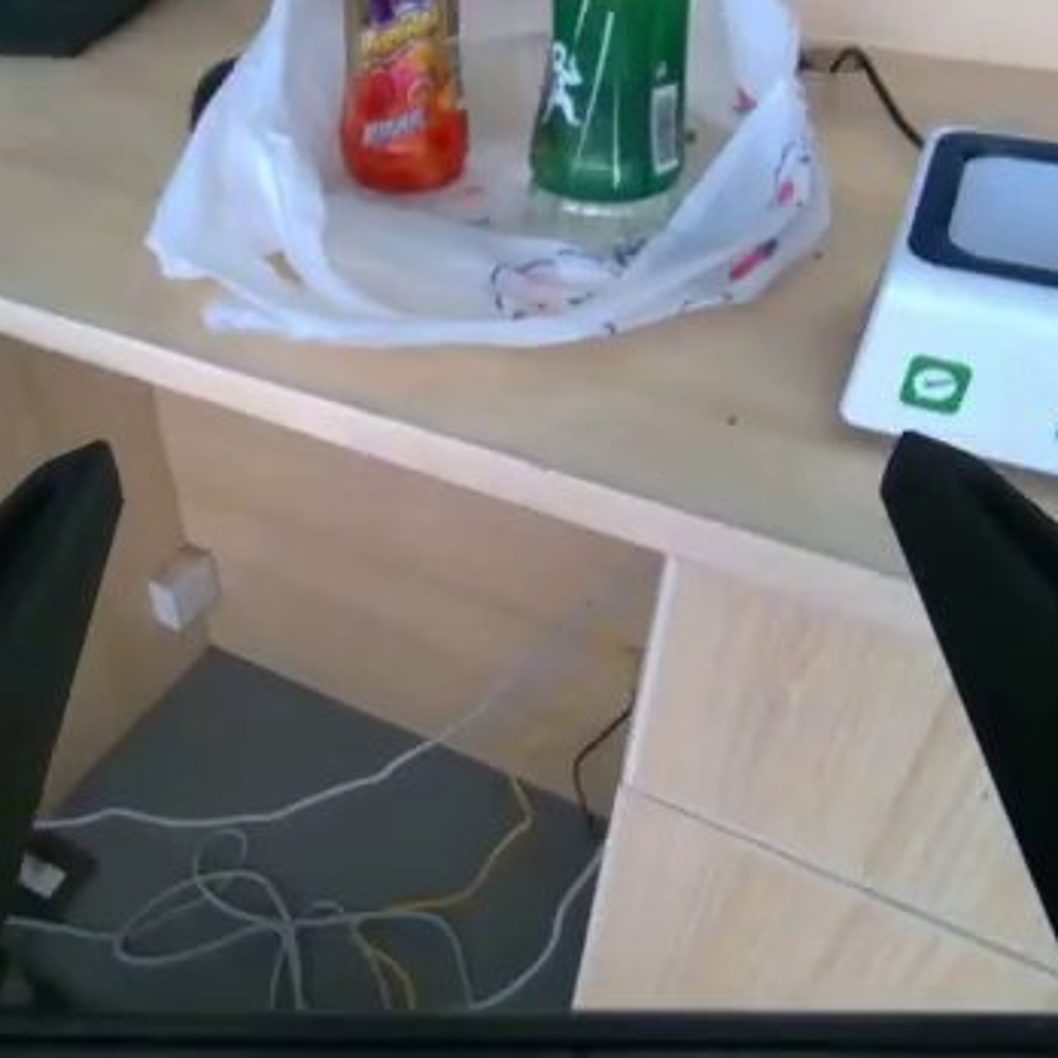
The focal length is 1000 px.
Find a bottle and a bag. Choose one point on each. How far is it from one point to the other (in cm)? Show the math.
Bottle: at (402, 117), depth ≈ 46.5 cm
Bag: at (351, 266), depth ≈ 40.5 cm
Difference in the image plane ≈ 8.6 cm
Depth difference = 46.5 − 40.5 = 6.0 cm
Straight-line distance = √(difference in the image plane² + depth difference²) = √(8.6² + 6.0²) = 10.5 cm
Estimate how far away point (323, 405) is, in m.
0.358
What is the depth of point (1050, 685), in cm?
9.3
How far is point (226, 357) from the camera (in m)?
0.382
